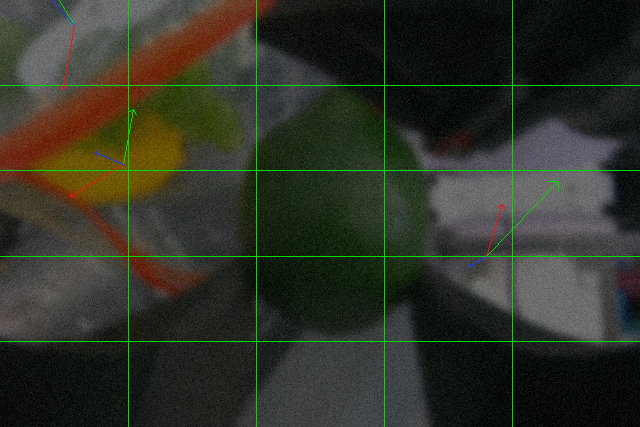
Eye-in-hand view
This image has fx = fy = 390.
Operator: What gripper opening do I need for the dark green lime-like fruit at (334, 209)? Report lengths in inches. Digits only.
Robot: 2.5
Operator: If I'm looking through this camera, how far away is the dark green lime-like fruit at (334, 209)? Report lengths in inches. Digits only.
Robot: 4.2
